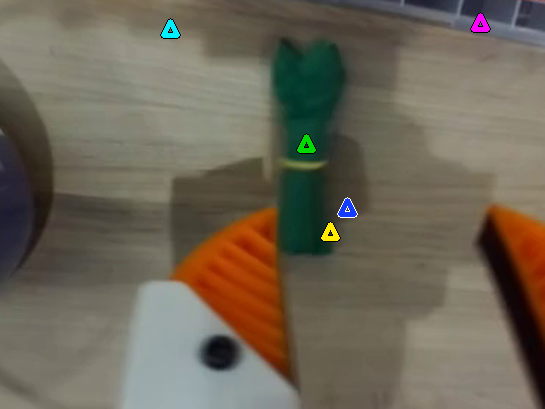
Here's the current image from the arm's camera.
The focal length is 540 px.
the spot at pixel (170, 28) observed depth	9.2 inches
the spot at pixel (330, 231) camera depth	9.6 inches
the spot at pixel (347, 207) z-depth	9.9 inches
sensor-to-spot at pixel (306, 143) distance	9.1 inches
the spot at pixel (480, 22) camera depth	8.8 inches
